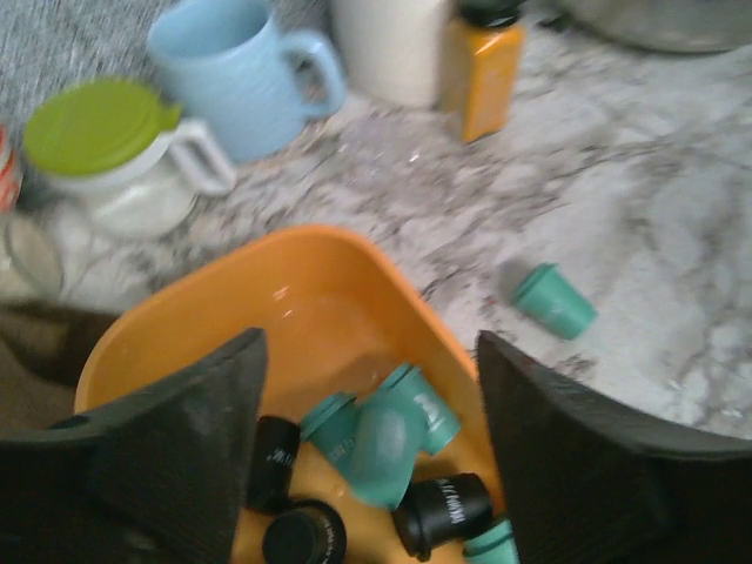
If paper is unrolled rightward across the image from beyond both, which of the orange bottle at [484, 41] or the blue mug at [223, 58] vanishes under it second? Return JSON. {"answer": "the orange bottle"}
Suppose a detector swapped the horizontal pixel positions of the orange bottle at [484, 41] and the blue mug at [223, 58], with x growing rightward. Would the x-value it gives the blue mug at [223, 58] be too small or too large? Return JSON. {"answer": "too large"}
